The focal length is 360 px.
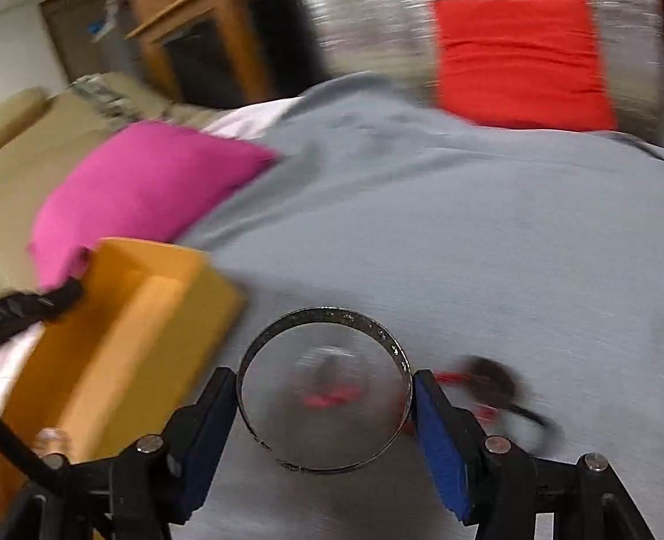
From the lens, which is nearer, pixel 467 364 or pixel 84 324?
pixel 467 364

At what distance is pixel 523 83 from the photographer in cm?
58.1

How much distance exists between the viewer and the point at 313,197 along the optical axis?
46.7 centimetres

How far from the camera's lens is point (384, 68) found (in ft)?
2.982

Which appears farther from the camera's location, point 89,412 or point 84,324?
point 84,324

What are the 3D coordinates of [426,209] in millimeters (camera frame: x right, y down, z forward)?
(106, -68, 385)

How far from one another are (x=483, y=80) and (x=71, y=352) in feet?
2.785

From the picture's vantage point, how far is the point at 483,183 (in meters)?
0.401

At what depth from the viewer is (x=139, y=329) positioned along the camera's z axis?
1.078ft

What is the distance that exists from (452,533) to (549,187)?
37.8cm

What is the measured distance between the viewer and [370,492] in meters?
0.177

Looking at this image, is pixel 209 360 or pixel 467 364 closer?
pixel 467 364

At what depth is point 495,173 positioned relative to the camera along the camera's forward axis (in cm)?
41.3

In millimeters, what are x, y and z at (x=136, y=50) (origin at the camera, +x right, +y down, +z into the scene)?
(-2203, -2534, 3051)

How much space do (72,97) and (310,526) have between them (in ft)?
3.722

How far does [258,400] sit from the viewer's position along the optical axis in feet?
0.340

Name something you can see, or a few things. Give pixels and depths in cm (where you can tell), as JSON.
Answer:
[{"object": "red bead bracelet", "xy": [331, 395]}, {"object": "orange box", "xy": [128, 360]}, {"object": "grey cloth", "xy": [516, 250], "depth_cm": 29.7}, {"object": "silver metal bangle", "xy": [325, 331]}]

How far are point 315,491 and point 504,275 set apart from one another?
22.3 cm
